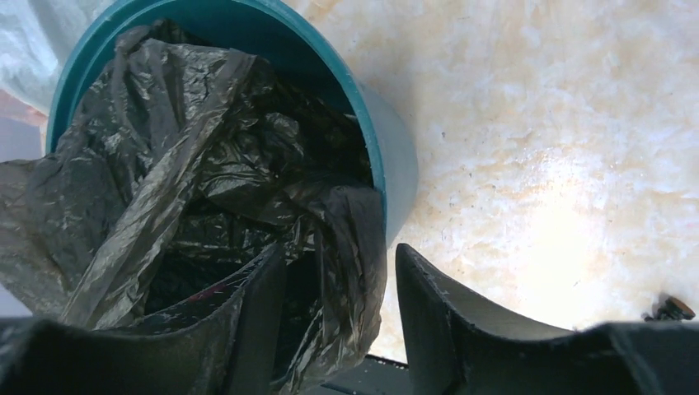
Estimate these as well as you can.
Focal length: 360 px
(1) If this image were projected onto a see-through screen, is the trash bag near <188, 131> on the left or right for viewers behind the screen?
Solution: right
(2) If the camera pans steadily, which direction, right or left, keeps the trash bag near <188, 131> in view the longest?
Solution: left
